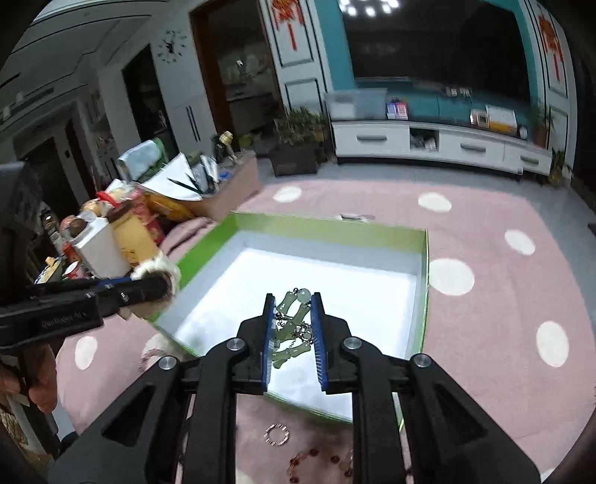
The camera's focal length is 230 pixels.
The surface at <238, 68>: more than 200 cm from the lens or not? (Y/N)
Y
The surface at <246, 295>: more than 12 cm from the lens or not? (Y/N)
Y
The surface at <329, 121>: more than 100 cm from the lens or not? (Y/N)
Y
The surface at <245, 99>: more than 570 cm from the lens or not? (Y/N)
N
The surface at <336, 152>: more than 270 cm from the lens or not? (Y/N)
N
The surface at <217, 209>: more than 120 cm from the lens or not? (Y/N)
N
